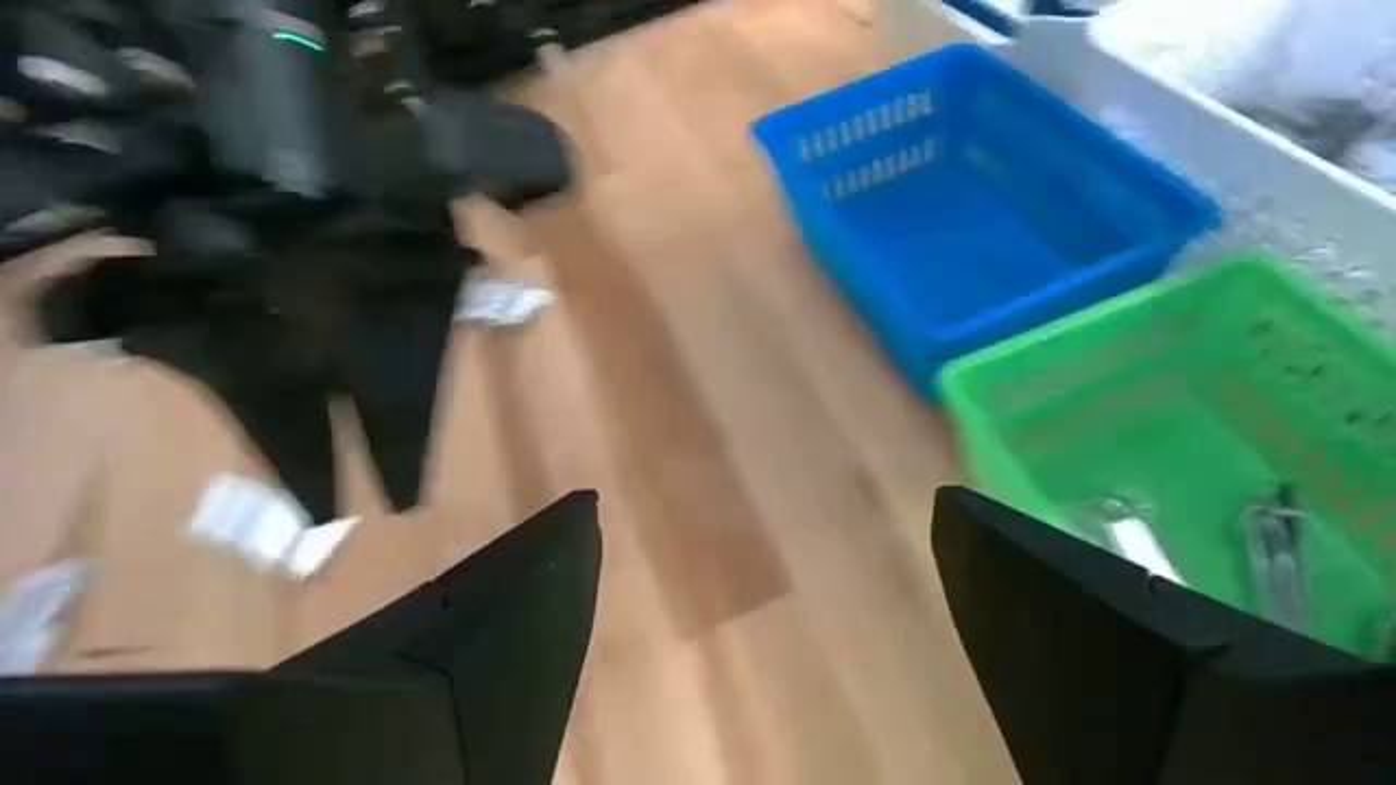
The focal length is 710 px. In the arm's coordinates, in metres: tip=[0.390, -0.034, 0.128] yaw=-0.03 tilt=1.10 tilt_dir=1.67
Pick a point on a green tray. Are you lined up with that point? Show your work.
Green tray: pixel (1091, 437)
Where the gripper would land, going straight down: (855, 751)
Gap right in the picture: about 0.096 m
Gap up in the picture: about 0.096 m
Picture right, in the arm's axes = (cos(yaw), sin(yaw)) = (cos(-0.03), sin(-0.03)) = (1.000, -0.030)
Picture up, in the arm's axes = (-sin(yaw), cos(yaw)) = (0.030, 1.000)
Move = gap right * picture right + gap up * picture up = 0.096 * (1.000, -0.030) + 0.096 * (0.030, 1.000) = (0.099, 0.093) m
Target = tip + move = (0.390, -0.034) + (0.099, 0.093) = (0.489, 0.059) m
Length of the move = sqrt(0.099^2 + 0.093^2) = 0.136 m
Lined up (within 0.02 m)? 0.136 >= 0.02, so no
